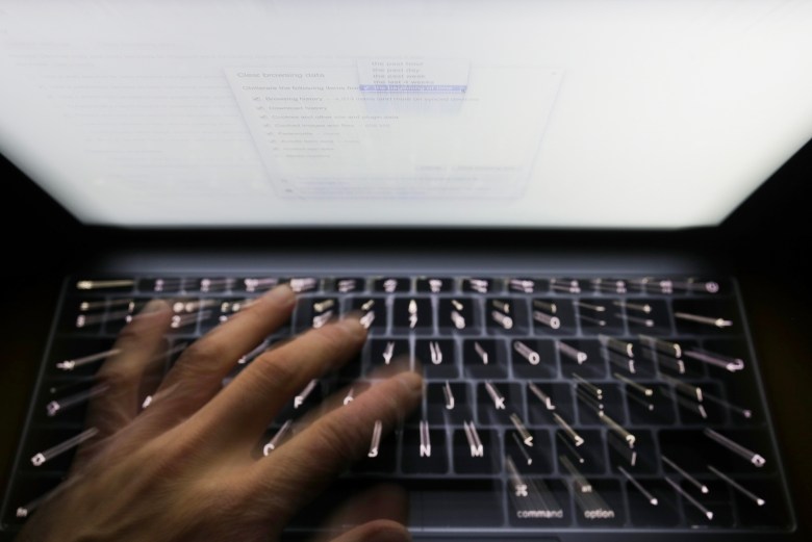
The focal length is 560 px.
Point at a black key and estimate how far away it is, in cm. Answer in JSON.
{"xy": [718, 453], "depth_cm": 20.2}
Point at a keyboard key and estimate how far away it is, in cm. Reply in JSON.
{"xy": [456, 502], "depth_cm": 19.8}
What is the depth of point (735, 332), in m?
0.214
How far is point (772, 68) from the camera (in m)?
0.164
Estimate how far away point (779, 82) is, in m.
0.168
